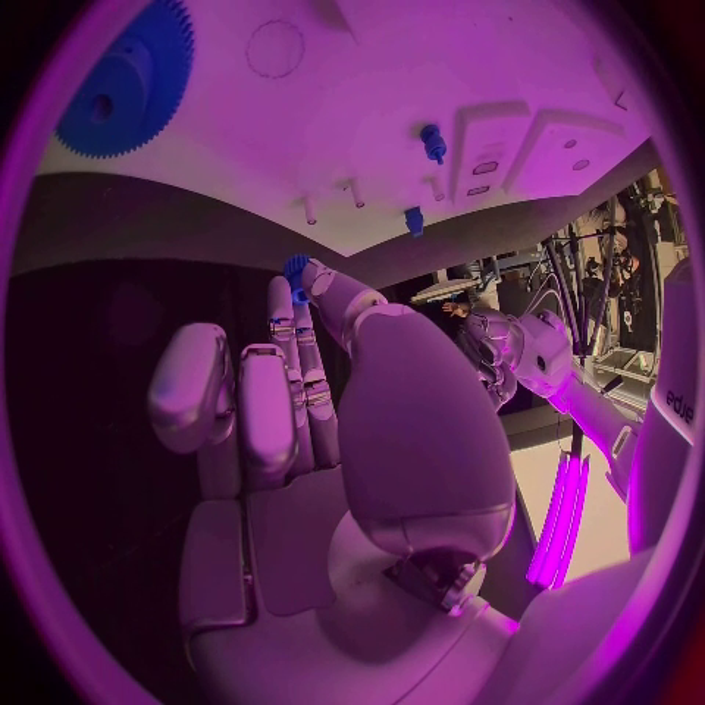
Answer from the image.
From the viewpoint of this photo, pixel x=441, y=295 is 162 centimetres away.
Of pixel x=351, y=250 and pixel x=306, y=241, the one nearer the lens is pixel x=306, y=241.
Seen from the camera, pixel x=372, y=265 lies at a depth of 41 centimetres.
